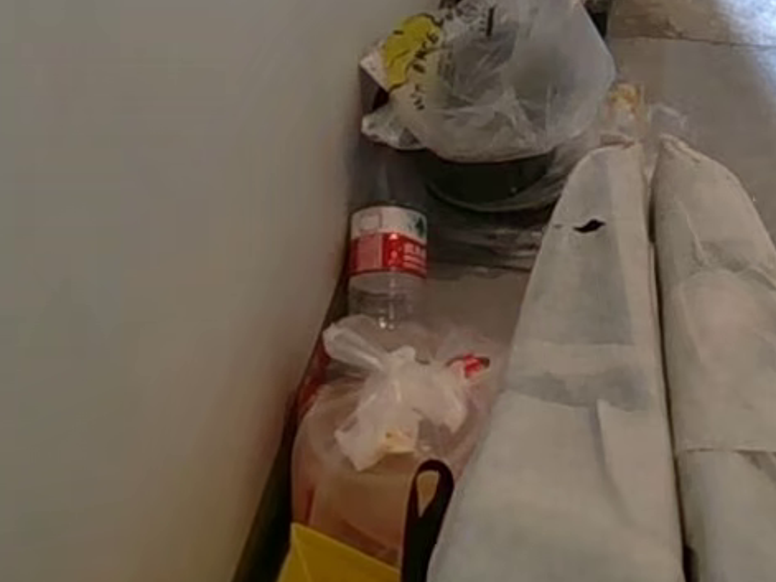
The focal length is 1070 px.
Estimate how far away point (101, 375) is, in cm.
53.4
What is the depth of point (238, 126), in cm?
67.0
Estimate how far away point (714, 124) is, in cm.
116.1
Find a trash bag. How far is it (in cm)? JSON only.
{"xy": [495, 68], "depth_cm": 91.3}
